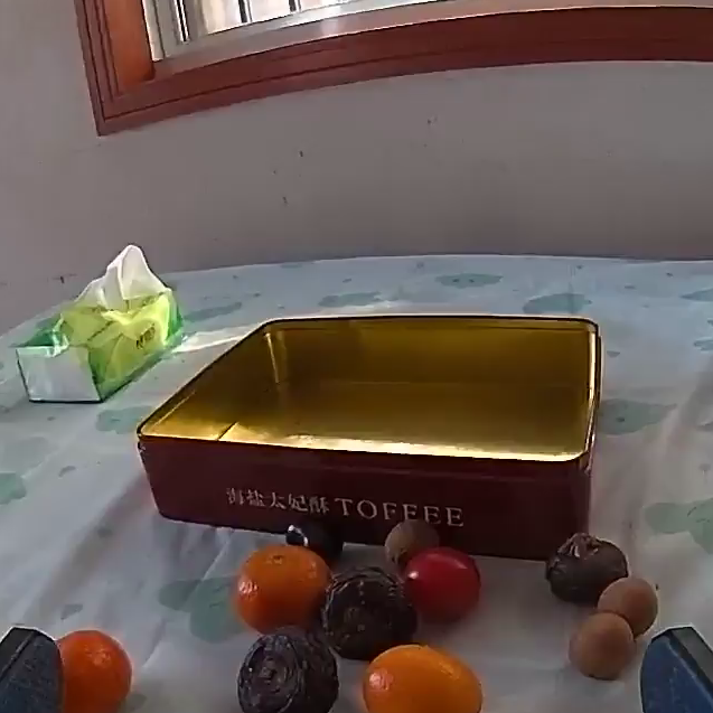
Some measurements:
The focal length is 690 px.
Input: Suppose a depth sensor read the brighter orange @ (421,696) as exactly as far away as the green tissue pack, and the reading for the green tissue pack was accurate. Was the reading for the brighter orange @ (421,696) too high or too low?
Output: Too high
Input: If this photo were rotated a quarter turn clockwise, which part would the green tissue pack end up in, top or bottom?
Output: Top
Input: Which side of the green tissue pack is the midpoint between the green tissue pack and the brighter orange @ (421,696), left or right?
Output: Right
Input: With fake shallow focus locked on the nearest part of the scene, which of the green tissue pack or the red cherry tomato @ (440,574) would look softer?
Output: The green tissue pack
Input: To fill a windowsill from end to end, which would you need a smaller number of, the brighter orange @ (421,696) or the green tissue pack?
Output: The green tissue pack
